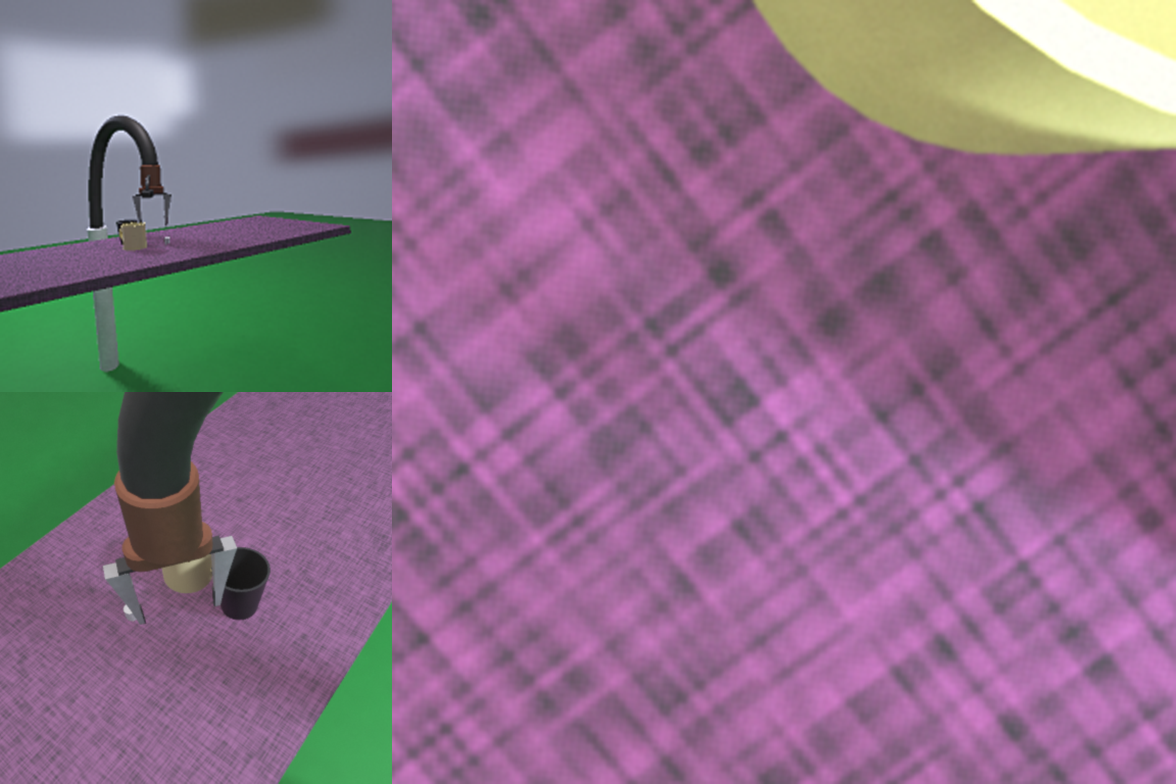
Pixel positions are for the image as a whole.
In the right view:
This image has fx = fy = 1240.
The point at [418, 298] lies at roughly 157 millimetres from the camera.
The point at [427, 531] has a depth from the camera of 162 millimetres.
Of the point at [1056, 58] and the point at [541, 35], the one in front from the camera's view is the point at [1056, 58].
